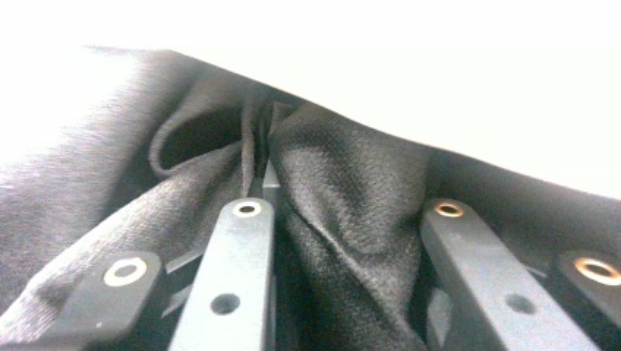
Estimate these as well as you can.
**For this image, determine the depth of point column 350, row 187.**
Point column 350, row 187 has a depth from the camera of 8.8 centimeters.

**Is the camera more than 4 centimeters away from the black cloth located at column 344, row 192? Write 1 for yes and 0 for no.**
1

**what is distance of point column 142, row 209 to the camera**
The camera is separated from point column 142, row 209 by 8.8 centimeters.

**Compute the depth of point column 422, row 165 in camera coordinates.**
Looking through the camera, point column 422, row 165 is about 8.9 centimeters away.

